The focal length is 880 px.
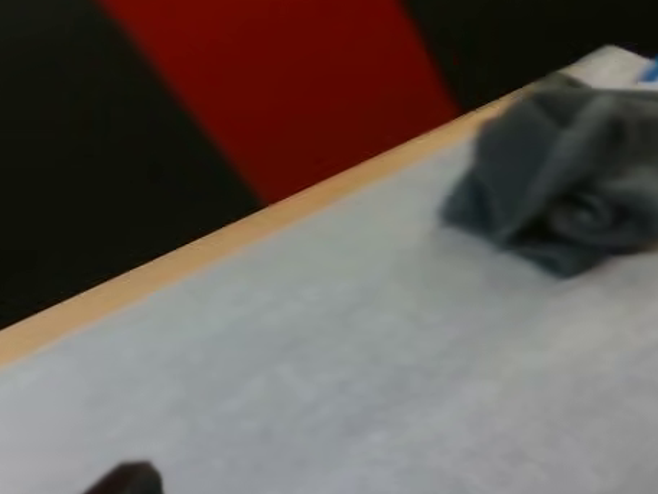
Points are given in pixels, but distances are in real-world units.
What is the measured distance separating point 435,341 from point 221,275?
200 millimetres

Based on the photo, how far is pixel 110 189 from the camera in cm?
84.9

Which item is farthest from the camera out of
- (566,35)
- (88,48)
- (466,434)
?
(566,35)

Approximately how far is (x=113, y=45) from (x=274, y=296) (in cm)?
29.2

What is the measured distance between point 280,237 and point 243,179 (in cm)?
20.7

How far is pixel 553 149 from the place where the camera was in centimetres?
58.5

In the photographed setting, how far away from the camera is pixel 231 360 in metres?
0.62

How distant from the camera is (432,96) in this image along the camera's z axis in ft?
3.28

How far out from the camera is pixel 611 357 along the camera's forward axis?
538 mm

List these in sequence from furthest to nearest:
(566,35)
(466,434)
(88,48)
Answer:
(566,35) > (88,48) > (466,434)

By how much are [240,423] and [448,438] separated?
0.446 ft

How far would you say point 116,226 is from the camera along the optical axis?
0.86 meters

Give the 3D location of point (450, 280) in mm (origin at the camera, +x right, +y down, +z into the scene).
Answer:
(89, 25, 636)

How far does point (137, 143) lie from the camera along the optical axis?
84.6 cm

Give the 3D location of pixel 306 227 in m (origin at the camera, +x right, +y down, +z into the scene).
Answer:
(-0.019, -0.016, 0.732)

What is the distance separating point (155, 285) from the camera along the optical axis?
71.4 centimetres

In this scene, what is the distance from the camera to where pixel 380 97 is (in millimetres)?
966

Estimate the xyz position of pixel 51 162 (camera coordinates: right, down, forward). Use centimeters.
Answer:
(-24.7, -7.5, 80.9)

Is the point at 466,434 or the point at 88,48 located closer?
the point at 466,434

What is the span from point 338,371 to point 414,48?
1.607ft

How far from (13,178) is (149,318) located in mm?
218

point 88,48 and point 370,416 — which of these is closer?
point 370,416

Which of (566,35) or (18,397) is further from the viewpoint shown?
(566,35)
